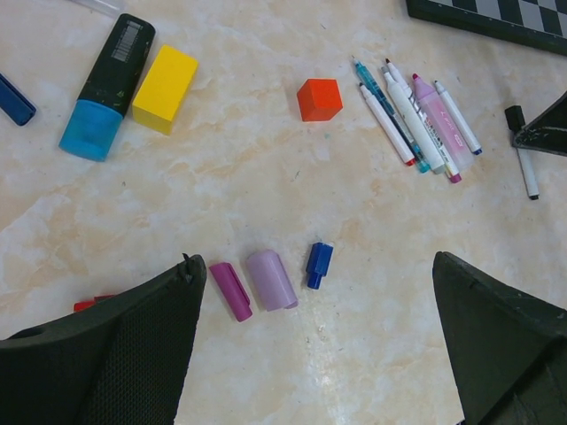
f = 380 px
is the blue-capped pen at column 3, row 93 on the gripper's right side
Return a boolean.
False
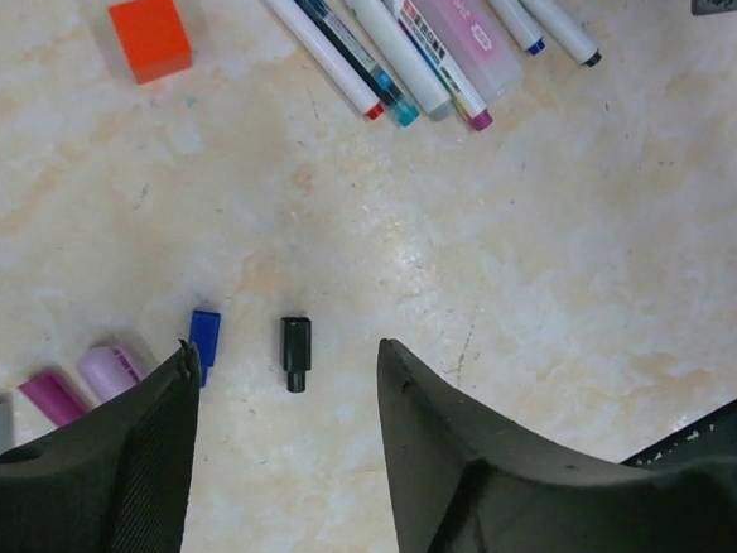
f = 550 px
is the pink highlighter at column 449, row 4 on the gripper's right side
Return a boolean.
True
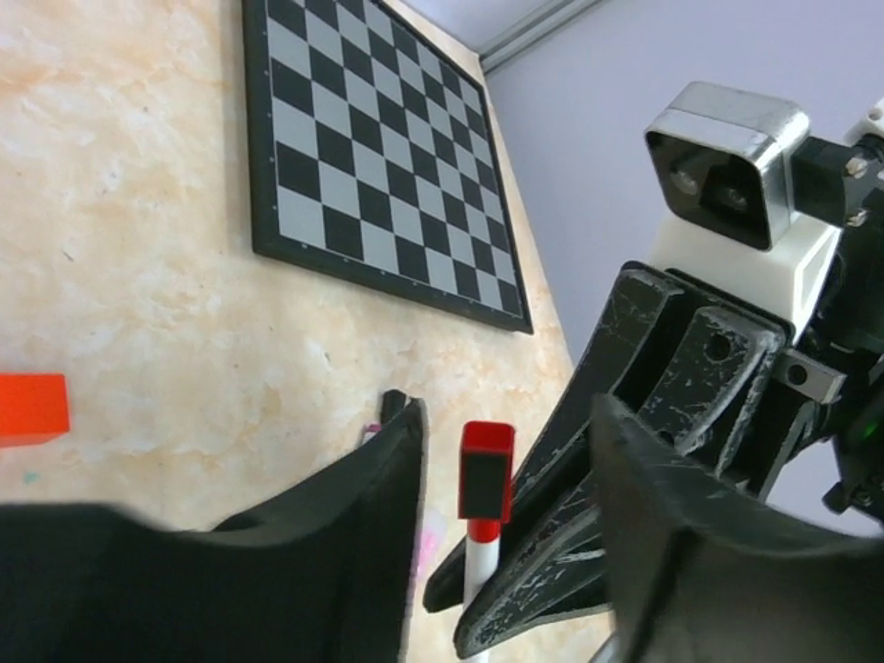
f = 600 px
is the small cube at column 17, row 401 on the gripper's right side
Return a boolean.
False
